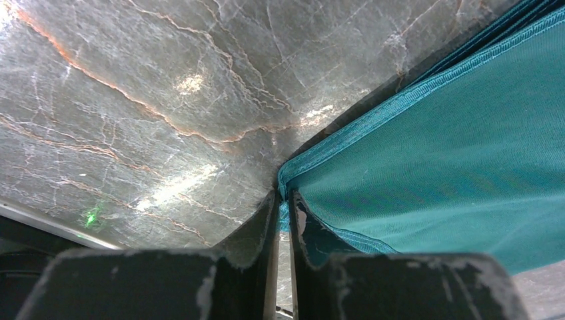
Find the depth of pixel (x=486, y=115). Measure in mm. A rough figure will do. -> 126
Please give distance of pixel (x=331, y=252) from pixel (x=513, y=231). Measure in mm. A rough figure will do. -> 213
Tell me the distance from the viewpoint to pixel (x=374, y=241). Measure in mm. A rough figure will do. -> 205
I want to know how far pixel (x=123, y=141) is from the camera. Measure in mm. A rough figure will do. -> 117
Which is nearest the camera out of pixel (x=10, y=231) and pixel (x=513, y=231)? -> pixel (x=10, y=231)
Say the depth of pixel (x=144, y=26). Measure in mm. A rough figure will do. -> 85
